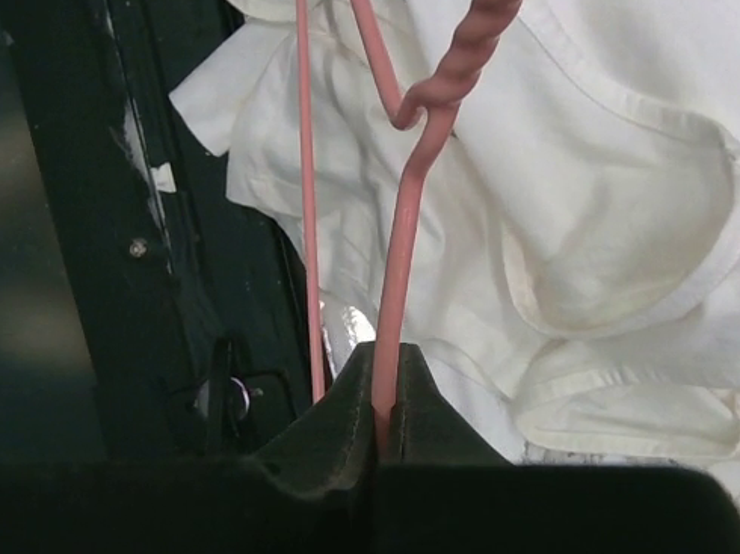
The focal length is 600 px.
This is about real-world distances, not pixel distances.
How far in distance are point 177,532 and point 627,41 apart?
0.756 feet

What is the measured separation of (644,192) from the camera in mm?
214

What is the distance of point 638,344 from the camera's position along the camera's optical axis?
241mm

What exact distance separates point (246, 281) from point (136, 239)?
0.067 m

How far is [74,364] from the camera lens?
35.3cm

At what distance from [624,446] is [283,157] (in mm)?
229

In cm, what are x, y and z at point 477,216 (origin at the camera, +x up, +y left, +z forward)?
(3.0, -5.4, 29.3)

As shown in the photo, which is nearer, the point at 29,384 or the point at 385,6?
the point at 385,6

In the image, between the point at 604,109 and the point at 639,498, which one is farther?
the point at 604,109

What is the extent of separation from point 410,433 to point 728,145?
18.1 cm

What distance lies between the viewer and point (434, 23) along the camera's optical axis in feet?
0.769

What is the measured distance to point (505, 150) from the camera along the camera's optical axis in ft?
0.779

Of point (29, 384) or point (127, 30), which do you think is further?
point (29, 384)

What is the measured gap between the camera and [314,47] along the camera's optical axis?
0.261m

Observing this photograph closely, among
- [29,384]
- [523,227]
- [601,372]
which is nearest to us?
[523,227]

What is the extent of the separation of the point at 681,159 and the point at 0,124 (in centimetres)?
35.6

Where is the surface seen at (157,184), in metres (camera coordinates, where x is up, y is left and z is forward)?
(0.051, 0.118, 0.339)

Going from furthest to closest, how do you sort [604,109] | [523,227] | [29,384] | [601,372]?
[29,384]
[601,372]
[523,227]
[604,109]

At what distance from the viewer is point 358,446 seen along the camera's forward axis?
85mm

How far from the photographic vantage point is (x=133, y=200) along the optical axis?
340mm

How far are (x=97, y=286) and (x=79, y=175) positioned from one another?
63 millimetres

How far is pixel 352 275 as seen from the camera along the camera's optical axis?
0.991ft

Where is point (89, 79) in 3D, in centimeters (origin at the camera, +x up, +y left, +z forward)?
(11.0, 15.5, 33.9)
